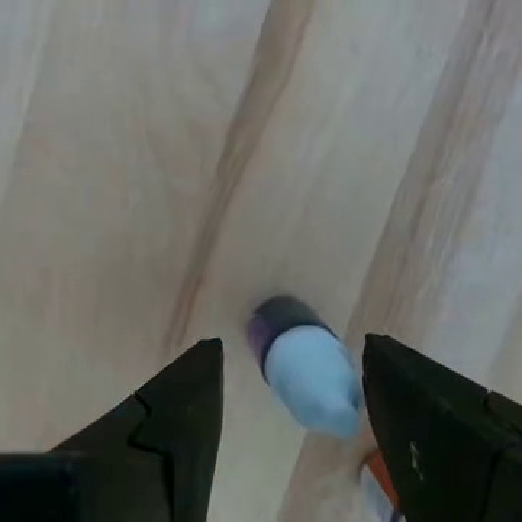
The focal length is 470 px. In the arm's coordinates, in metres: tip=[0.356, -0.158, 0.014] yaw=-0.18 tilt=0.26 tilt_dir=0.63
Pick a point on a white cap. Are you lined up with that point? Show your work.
White cap: at (311, 380)
Where the gripper would land: (289, 347)
Error right in the picture ≈ 0.000 m
Error up in the picture ≈ -0.001 m
Picture right, in the arm's axes = (cos(yaw), sin(yaw)) = (cos(-0.18), sin(-0.18)) = (0.984, -0.179)
Picture up, in the arm's axes = (-sin(yaw), cos(yaw)) = (0.179, 0.984)
Move = error right × picture right + error up × picture up = 0.000 × (0.984, -0.179) + (-0.001) × (0.179, 0.984) = (0.000, -0.001) m
New position = tip + move = (0.356, -0.158) + (0.000, -0.001) = (0.356, -0.159) m
Length of the move = √(0.000² + (-0.001)²) = 0.001 m
Lined up (within 0.02 m)? 0.001 < 0.02, so yes
